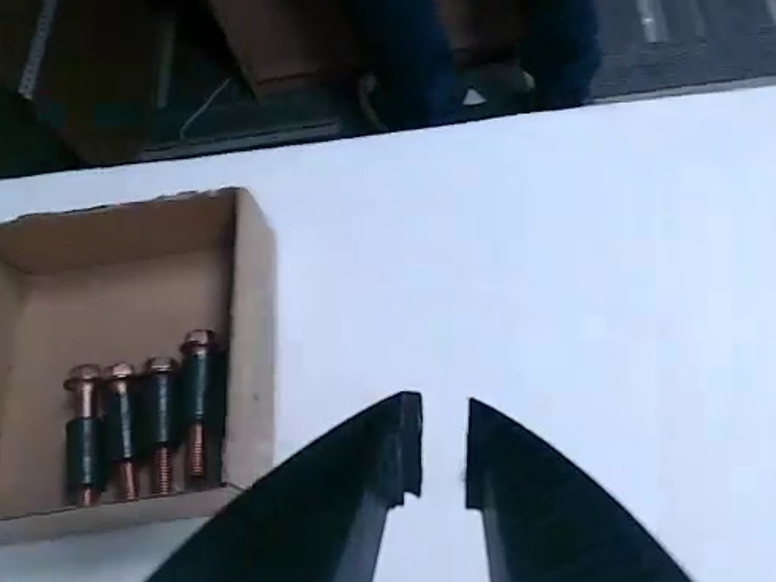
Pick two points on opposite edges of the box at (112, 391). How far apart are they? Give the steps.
Physical size ≈ 16.1 cm
Opposite edges: (112, 205), (112, 527)
Size in pixels = 527 - 205 = 322 px
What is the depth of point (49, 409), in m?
0.378
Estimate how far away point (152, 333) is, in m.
0.391
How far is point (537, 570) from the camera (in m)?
0.091
